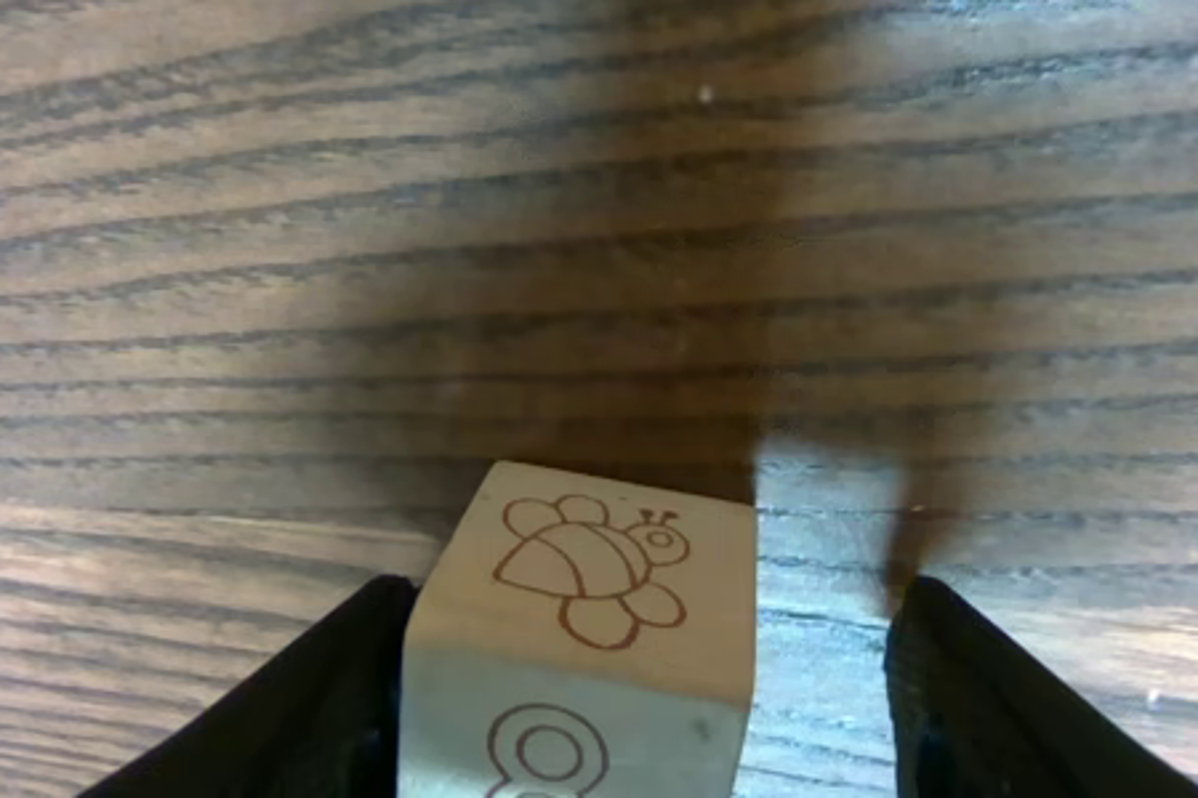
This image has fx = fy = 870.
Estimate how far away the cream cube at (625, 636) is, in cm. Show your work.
Actual span ≈ 3.1 cm
Edge pixels: (407, 628), (753, 642)
Apparent span = √((753 − 407)² + (642 − 628)²) = 346 px
Distance = focal length × actual span ÷ apparent span = 870 × 3.1 ÷ 346 = 7.8 cm
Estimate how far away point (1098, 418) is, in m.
0.090
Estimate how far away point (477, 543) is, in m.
0.085
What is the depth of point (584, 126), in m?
0.088
